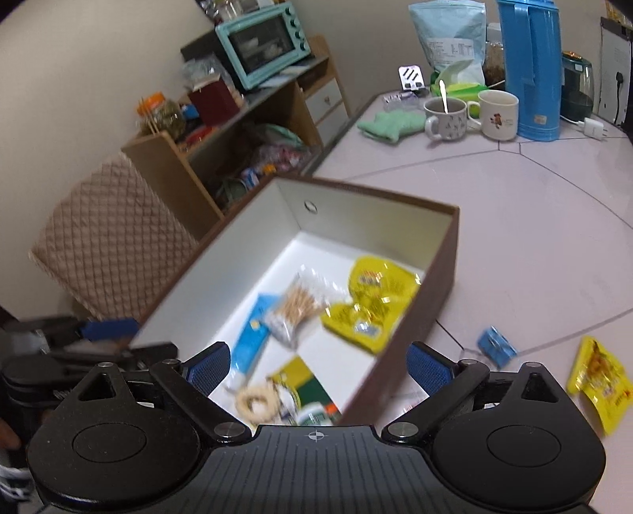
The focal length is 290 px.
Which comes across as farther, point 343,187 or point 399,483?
point 343,187

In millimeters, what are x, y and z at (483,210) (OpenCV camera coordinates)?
(244, -93, 375)

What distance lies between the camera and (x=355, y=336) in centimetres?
31.1

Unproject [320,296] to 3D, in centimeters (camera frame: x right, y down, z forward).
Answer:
(0.6, 2.7, 35.8)

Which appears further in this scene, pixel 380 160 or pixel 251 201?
pixel 380 160

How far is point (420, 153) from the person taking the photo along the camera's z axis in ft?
1.62

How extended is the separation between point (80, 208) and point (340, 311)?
80.4 cm

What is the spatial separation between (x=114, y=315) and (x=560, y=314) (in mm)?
1042

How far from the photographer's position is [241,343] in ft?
1.13

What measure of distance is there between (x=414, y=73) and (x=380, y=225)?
57.7cm

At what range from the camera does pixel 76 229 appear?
63.6cm

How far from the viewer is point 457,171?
439 mm

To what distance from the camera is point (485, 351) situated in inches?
10.46

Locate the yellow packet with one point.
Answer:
(599, 381)

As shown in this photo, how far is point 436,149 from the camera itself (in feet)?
1.60

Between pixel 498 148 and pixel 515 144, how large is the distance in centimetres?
4.5

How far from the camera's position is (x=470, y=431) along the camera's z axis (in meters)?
0.05

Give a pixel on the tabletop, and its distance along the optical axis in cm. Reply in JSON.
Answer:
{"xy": [534, 236], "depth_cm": 32.0}

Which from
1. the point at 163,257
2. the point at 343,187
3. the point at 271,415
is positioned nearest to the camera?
the point at 271,415
